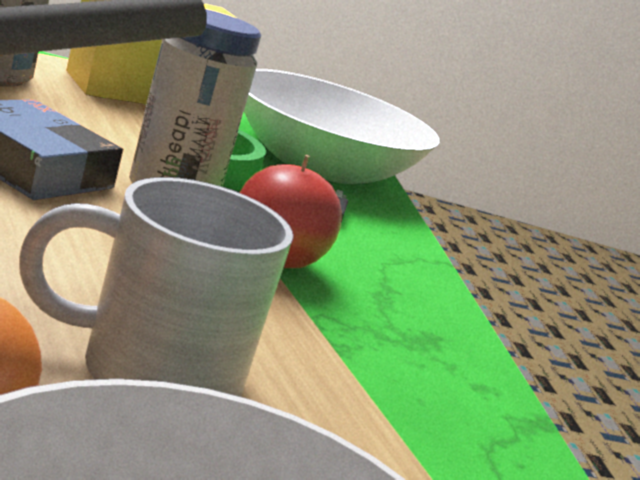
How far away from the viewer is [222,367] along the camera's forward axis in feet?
1.336

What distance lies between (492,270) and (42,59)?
2.721m

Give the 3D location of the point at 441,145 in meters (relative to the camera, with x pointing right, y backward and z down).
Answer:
(0.502, -3.957, -0.391)

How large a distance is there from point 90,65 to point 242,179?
0.191 m

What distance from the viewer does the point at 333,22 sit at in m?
3.741

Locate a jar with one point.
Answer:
[197, 102]

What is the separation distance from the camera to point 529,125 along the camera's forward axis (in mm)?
3945

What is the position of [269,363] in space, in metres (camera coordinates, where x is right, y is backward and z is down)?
(-0.025, -0.475, 0.061)

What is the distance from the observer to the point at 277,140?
0.754 metres

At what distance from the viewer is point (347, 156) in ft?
2.422

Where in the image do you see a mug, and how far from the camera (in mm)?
(170, 282), 385 mm

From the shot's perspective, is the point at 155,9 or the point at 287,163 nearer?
the point at 155,9

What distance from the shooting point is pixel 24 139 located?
0.574 metres

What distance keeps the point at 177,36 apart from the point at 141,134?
0.407 feet

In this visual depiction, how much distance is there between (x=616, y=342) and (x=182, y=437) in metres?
2.999

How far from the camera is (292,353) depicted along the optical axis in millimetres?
492

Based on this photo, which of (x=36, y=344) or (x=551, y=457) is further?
(x=551, y=457)

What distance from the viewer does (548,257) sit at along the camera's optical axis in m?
3.761
